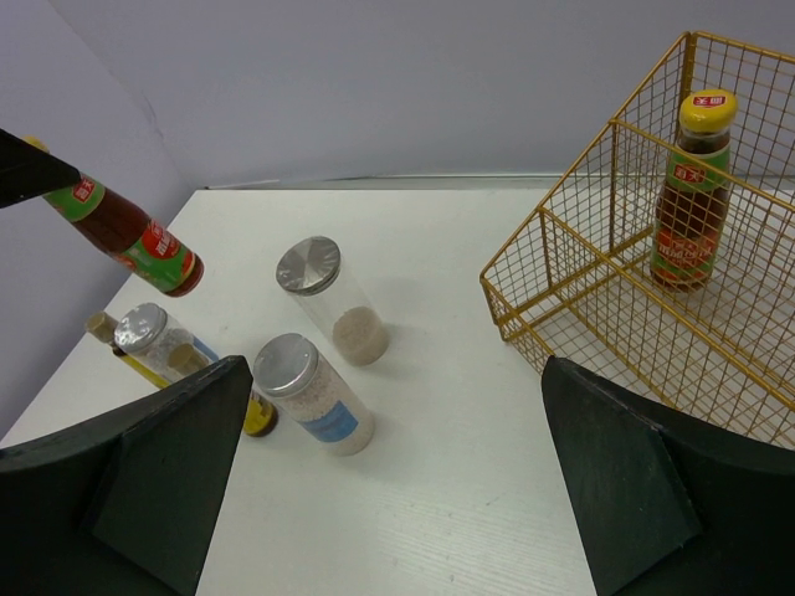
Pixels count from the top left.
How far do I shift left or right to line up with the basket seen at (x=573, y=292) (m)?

Right 0.193 meters.

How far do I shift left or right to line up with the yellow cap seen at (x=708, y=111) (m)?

Right 0.206 meters.

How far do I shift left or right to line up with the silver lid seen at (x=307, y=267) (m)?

Left 0.084 meters.

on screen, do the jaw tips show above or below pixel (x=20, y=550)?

Above.

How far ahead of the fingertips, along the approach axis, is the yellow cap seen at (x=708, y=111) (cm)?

22.1 centimeters.

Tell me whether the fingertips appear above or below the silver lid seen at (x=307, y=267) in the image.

Below.

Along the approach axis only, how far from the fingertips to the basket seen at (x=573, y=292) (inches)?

10.6 inches.

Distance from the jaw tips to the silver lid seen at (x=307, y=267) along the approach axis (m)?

0.249 meters.

